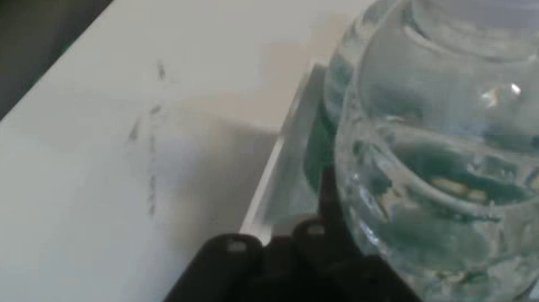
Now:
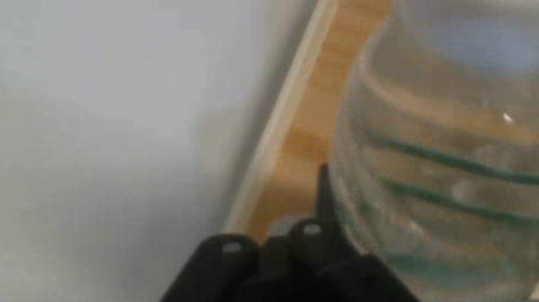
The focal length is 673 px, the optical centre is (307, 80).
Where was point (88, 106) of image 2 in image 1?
out of view
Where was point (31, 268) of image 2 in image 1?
out of view
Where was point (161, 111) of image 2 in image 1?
out of view
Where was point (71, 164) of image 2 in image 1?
out of view
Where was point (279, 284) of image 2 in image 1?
moved
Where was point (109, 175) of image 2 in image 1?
out of view
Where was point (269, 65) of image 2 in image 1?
out of view
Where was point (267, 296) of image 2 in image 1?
moved
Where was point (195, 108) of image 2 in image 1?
out of view
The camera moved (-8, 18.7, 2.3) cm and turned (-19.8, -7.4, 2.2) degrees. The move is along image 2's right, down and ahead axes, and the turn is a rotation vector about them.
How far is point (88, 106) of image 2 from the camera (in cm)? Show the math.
Match in image 1: out of view, so can't triangulate
Depth by eye ≈ 27.1 cm
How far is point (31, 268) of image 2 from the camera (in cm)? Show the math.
Match in image 1: out of view, so can't triangulate
Depth by eye ≈ 24.6 cm
